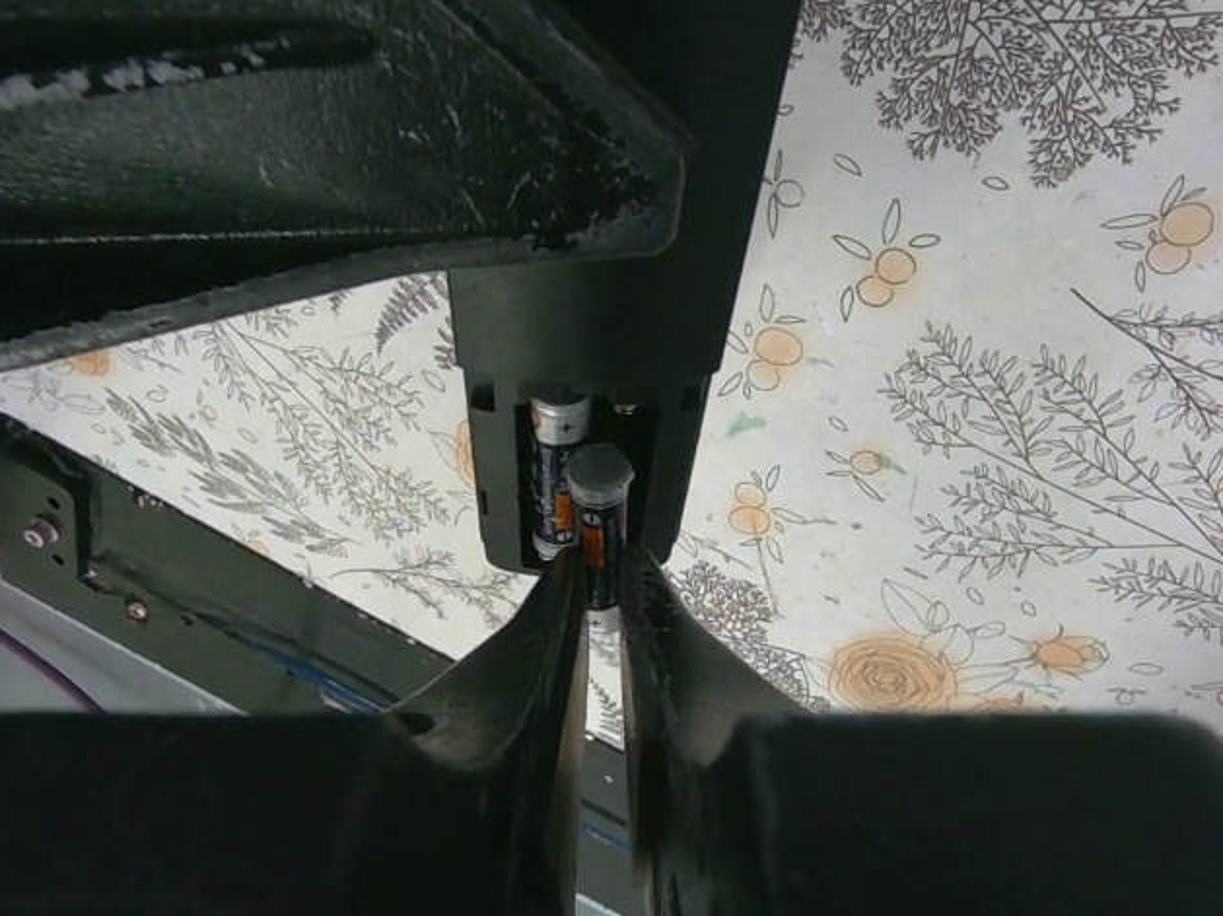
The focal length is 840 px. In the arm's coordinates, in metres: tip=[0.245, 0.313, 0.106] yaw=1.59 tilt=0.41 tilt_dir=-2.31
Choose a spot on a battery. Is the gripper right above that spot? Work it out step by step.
Battery: pixel (597, 469)
Where the gripper would land: (604, 562)
Offset right in the image ≈ 0.001 m
Offset up in the image ≈ 0.025 m
Image right, in the arm's axes = (cos(yaw), sin(yaw)) = (cos(1.59), sin(1.59)) = (-0.019, 1.000)
Image up, in the arm's axes = (-sin(yaw), cos(yaw)) = (-1.000, -0.019)
Move = offset right × image right + offset up × image up = 0.001 × (-0.019, 1.000) + 0.025 × (-1.000, -0.019) = (-0.025, 0.001) m
New position = tip + move = (0.245, 0.313) + (-0.025, 0.001) = (0.220, 0.314) m
Length of the move = √((-0.025)² + 0.001²) = 0.025 m
Lined up (within 0.02 m)? 0.025 ≥ 0.02, so no
